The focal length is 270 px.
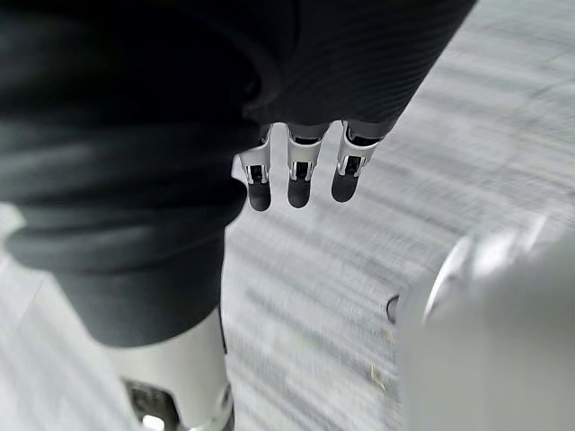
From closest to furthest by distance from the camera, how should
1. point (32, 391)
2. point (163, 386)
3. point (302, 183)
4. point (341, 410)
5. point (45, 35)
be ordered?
1. point (45, 35)
2. point (163, 386)
3. point (302, 183)
4. point (341, 410)
5. point (32, 391)

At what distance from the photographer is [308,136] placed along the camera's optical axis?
13.8 cm

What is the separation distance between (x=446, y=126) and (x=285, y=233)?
1.245 ft

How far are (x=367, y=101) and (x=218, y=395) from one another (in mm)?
90

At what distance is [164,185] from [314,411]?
0.589 m

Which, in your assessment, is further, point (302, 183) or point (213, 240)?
point (302, 183)

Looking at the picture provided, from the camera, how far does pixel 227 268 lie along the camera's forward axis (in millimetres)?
633

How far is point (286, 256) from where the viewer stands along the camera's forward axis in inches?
23.21

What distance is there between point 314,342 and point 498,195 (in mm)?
425

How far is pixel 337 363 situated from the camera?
1.686 ft

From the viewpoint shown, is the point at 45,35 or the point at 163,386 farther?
the point at 163,386

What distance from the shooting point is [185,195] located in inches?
2.12

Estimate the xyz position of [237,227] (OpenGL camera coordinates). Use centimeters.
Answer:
(-10.2, -0.3, -64.5)

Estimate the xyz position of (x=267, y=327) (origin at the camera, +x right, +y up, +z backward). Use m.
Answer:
(-0.028, -0.213, -0.573)

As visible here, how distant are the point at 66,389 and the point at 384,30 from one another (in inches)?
40.34

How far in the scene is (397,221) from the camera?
0.523 meters

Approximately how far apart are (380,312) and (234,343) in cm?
31.2

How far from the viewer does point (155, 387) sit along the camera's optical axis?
61 mm

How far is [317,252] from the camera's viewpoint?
567 mm

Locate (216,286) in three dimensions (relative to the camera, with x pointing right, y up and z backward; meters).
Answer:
(-0.016, -0.015, -0.069)

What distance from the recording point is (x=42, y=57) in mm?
37

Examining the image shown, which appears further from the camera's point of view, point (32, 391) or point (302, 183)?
point (32, 391)

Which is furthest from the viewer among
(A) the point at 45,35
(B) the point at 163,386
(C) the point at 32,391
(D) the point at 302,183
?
(C) the point at 32,391
